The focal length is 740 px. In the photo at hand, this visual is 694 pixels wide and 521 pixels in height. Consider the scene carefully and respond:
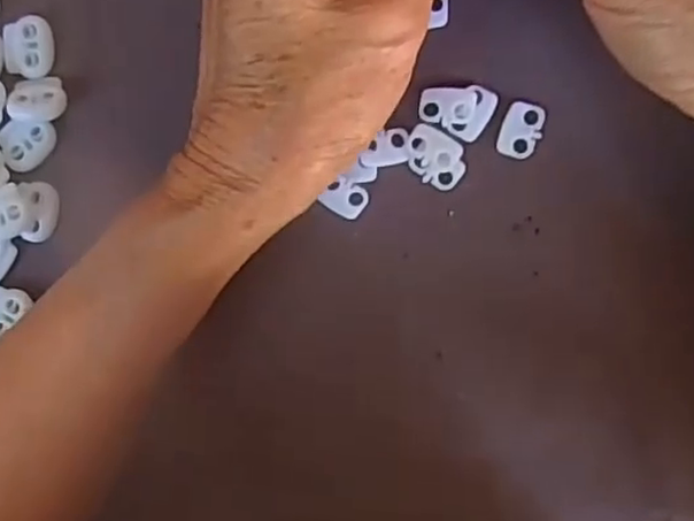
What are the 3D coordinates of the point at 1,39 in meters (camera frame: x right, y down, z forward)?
(-0.128, -0.083, 0.256)

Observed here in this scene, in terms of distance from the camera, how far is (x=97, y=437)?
228 millimetres

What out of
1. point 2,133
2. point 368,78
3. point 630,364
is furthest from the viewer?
point 630,364

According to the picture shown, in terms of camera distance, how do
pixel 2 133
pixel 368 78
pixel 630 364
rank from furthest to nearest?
1. pixel 630 364
2. pixel 2 133
3. pixel 368 78

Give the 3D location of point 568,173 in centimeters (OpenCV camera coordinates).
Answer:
(7.1, -3.0, 27.8)

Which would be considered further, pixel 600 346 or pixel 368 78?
pixel 600 346

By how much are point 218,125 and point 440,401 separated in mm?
134

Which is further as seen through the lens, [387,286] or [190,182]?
[387,286]

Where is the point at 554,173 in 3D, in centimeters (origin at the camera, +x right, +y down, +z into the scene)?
(6.7, -3.0, 27.8)

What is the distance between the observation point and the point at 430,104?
27.3 cm

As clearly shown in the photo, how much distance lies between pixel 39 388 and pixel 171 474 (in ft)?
0.199

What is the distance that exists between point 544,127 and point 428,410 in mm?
107

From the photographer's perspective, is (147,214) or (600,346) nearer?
(147,214)

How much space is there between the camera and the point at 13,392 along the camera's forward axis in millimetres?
221

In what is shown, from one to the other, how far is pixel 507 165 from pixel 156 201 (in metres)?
0.126

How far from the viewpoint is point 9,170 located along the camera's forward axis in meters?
0.255

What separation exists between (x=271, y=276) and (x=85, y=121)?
3.60 inches

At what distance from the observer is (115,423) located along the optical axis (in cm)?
23.0

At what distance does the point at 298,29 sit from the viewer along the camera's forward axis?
205mm

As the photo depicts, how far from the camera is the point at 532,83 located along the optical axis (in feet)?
0.910

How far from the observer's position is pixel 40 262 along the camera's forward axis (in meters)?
0.268

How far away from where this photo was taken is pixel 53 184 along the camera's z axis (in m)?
0.265
